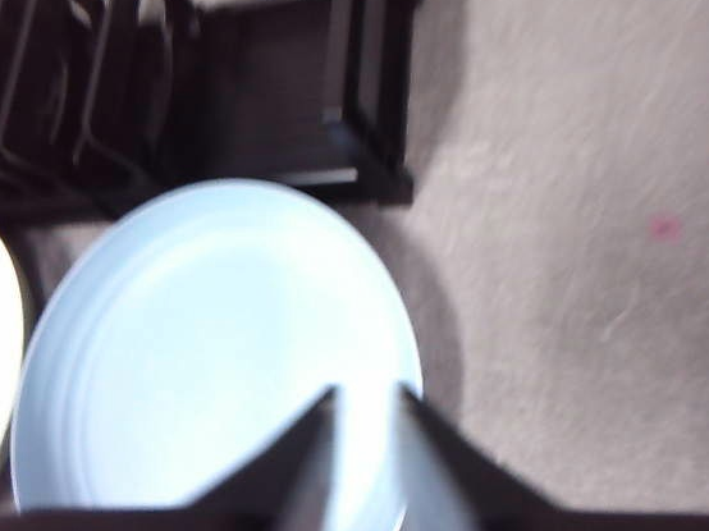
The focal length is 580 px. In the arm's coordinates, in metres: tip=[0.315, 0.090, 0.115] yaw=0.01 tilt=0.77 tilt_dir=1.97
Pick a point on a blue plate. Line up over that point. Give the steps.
Blue plate: pixel (219, 328)
Going straight down, the gripper lands at: (457, 434)
Error right in the picture ≈ -0.111 m
Error up in the picture ≈ 0.050 m
Picture right, in the arm's axes = (cos(yaw), sin(yaw)) = (cos(0.01), sin(0.01)) = (1.000, 0.010)
Picture up, in the arm's axes = (-sin(yaw), cos(yaw)) = (-0.010, 1.000)
Move = error right * picture right + error up * picture up = -0.111 * (1.000, 0.010) + 0.050 * (-0.010, 1.000) = (-0.112, 0.049) m
New position = tip + move = (0.315, 0.090) + (-0.112, 0.049) = (0.203, 0.139) m
Length of the move = sqrt((-0.112)^2 + 0.049^2) = 0.122 m
Lined up to begin with (within 0.02 m)? 0.122 >= 0.02, so no
